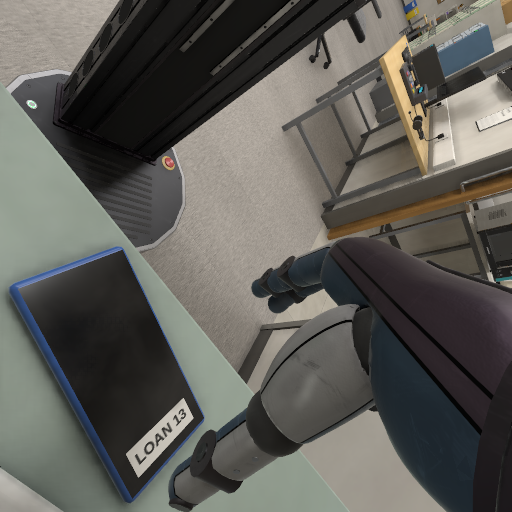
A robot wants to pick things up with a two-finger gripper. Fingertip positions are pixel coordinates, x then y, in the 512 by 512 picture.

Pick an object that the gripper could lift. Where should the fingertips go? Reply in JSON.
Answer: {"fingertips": [[50, 414], [170, 329]]}

